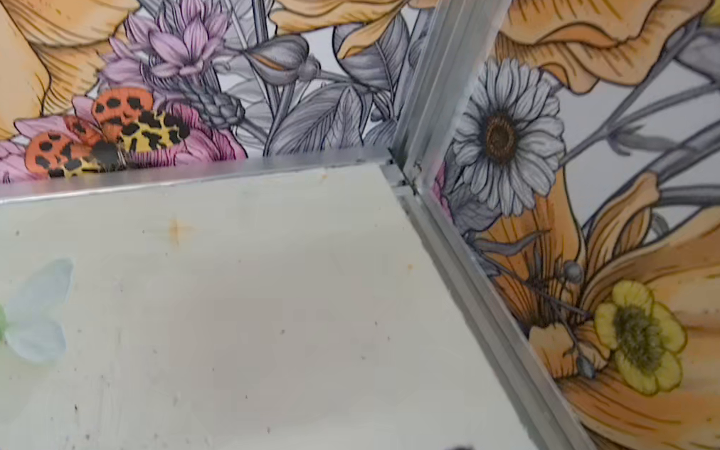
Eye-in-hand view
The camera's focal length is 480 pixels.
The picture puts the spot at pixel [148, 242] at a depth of 36.0 centimeters.
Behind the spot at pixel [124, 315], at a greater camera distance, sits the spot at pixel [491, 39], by 12.3 centimeters.
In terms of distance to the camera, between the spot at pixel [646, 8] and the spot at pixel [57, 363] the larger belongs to the spot at pixel [646, 8].
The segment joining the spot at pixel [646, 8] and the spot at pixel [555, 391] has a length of 25.7 centimeters.
